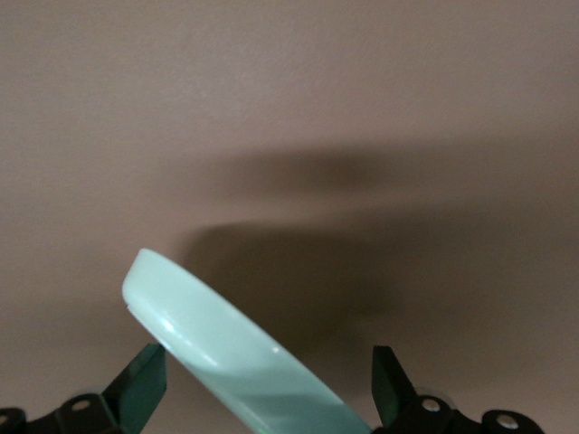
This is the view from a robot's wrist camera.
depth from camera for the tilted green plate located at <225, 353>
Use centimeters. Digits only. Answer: 11.3
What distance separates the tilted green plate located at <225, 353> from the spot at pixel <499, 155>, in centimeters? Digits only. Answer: 20.2
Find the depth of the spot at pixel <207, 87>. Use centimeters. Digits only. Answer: 20.0
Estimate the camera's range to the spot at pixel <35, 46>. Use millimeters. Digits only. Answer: 191
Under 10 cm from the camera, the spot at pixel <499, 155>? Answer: no
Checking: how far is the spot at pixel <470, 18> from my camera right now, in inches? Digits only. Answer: 7.6
